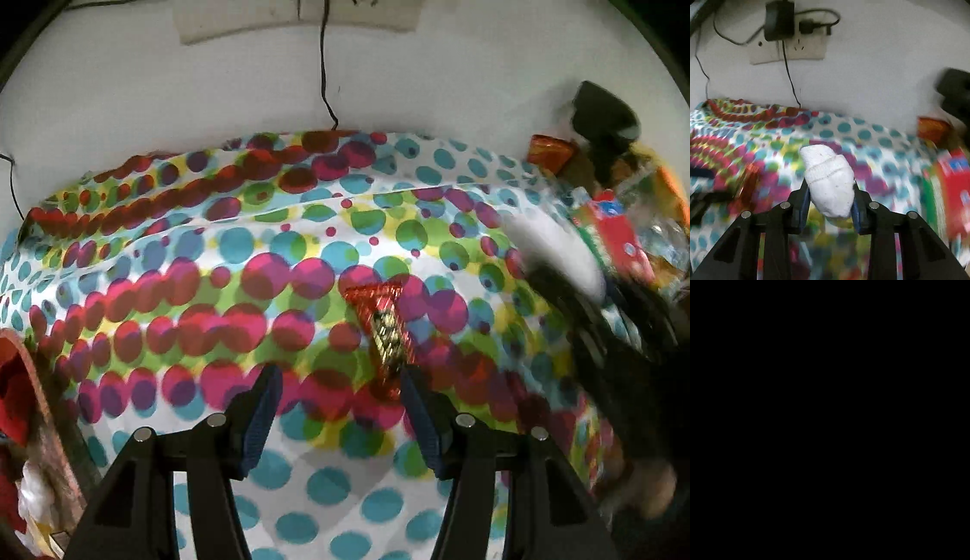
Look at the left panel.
The spot at (342,441) to the white sock at (556,250), how far (cm)? A rough figure will do. Leave out the unit.
16
Is the gap between the camera and the spot at (342,269) smaller than 12 centimetres? (yes/no)
no
Give me the depth of the spot at (125,208). Measure in cm. A rough figure will do. Leave out the unit.
17
Give me the depth of the white sock at (556,250). Measure in cm. A rough figure will do. Leave out the unit.
11
How far from the camera would you say the dotted cloth at (214,258) is (cm)? A rough figure will do. Leave out the unit.
16
I want to know how far the spot at (342,441) is from the camera. Measure in cm. A rough figure will do. Leave out the unit.
13
